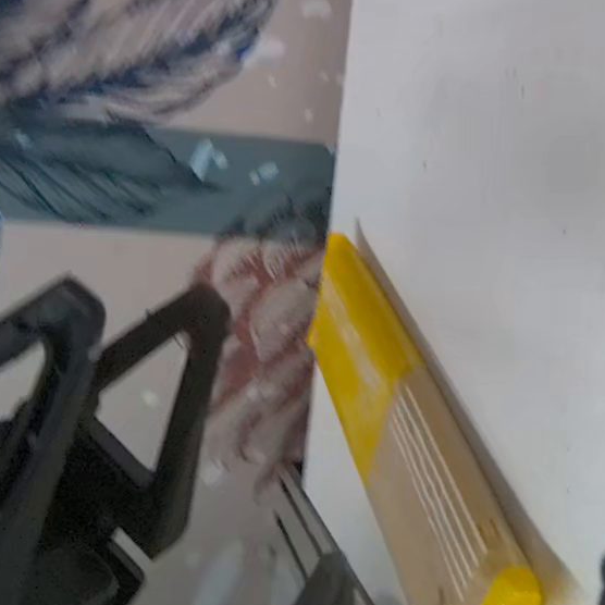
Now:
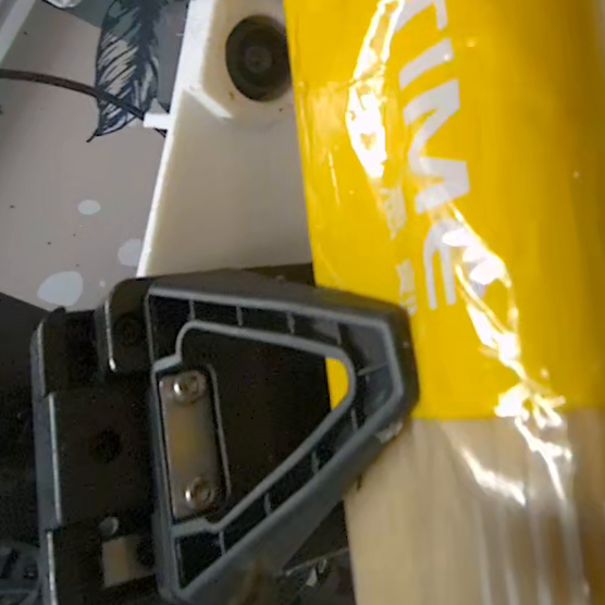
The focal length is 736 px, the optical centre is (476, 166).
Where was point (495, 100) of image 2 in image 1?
moved
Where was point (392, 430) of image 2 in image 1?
moved
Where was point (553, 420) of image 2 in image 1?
moved
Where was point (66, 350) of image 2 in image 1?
moved
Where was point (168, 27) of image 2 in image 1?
out of view
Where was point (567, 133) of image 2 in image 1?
moved
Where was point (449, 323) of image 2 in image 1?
moved
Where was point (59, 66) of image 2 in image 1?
out of view
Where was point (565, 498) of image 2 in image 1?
moved
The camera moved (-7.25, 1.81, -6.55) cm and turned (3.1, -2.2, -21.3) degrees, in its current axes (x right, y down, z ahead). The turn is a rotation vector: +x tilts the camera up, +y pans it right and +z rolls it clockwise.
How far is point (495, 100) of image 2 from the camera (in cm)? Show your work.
Match in image 1: it moved, so can't triangulate
Depth by eye ~ 10.5 cm
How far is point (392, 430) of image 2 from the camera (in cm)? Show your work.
Match in image 1: it moved, so can't triangulate
Depth by eye ~ 11.8 cm
